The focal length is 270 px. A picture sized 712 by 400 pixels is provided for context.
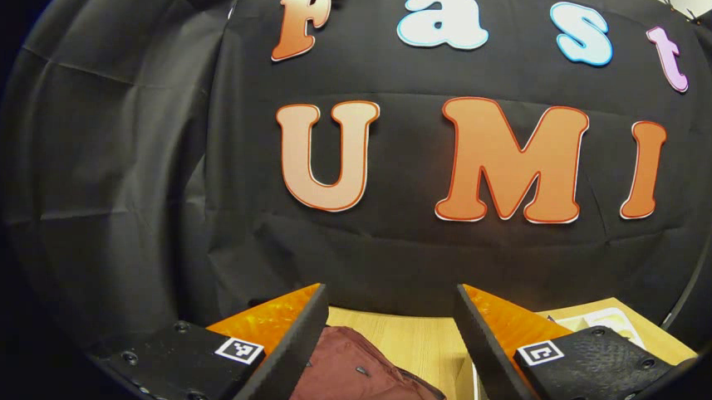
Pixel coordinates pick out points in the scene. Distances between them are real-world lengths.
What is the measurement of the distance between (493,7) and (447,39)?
18.6 cm

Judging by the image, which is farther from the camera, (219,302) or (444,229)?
(219,302)

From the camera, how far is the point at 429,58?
1.787ft

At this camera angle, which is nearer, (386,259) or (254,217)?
(386,259)

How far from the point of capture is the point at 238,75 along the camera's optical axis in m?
0.768

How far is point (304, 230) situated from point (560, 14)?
1.001 meters

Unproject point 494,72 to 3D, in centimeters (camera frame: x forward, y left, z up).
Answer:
(49.2, -32.1, 33.3)

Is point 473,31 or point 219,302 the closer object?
point 473,31

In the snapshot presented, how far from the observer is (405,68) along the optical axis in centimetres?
56.9

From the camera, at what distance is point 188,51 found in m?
0.666

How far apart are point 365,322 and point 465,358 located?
31.0 centimetres

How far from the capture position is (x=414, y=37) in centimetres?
54.9

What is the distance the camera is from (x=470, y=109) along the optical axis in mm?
527

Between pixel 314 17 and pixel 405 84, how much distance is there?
1.372 ft

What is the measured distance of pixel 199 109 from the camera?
728 millimetres

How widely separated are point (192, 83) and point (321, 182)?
603mm

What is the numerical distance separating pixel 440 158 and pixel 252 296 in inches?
27.58

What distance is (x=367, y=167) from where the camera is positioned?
0.634 m

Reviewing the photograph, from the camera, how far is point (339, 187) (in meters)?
0.665

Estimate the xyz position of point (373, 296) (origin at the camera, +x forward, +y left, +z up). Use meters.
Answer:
(0.731, -0.043, -0.322)

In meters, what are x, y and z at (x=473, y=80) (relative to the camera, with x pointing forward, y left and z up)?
(0.518, -0.270, 0.312)
